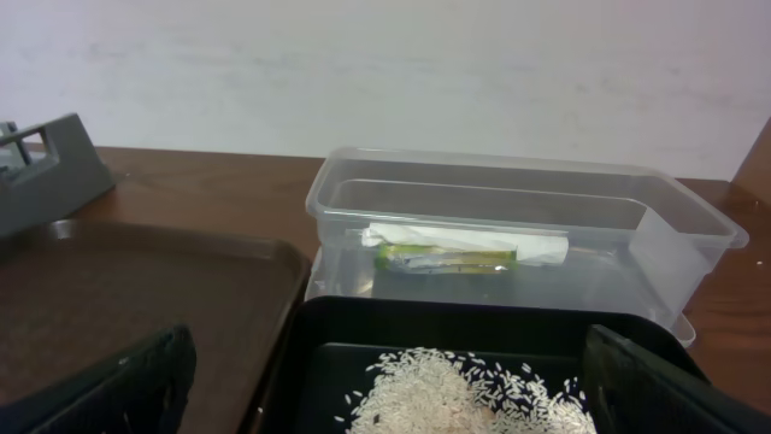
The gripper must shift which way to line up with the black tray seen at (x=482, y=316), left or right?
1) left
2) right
2
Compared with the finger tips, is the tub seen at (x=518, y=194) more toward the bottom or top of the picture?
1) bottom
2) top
2
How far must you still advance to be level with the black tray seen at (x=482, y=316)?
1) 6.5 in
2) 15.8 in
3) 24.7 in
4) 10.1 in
1
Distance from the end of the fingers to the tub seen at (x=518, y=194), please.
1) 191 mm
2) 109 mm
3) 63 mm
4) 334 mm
4
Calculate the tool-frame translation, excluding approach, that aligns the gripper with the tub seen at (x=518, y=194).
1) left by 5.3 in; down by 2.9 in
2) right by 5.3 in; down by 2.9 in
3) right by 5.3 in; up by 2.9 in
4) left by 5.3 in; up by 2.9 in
2
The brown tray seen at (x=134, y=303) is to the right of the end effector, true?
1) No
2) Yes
1
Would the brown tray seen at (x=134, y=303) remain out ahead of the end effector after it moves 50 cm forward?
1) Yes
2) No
2
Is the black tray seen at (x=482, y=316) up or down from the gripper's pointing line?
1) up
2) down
2
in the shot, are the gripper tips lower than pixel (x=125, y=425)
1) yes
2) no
2
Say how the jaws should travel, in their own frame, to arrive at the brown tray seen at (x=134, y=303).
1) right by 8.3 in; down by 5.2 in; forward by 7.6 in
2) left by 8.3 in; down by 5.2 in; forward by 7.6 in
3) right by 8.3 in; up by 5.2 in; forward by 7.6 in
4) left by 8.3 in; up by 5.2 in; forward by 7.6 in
2
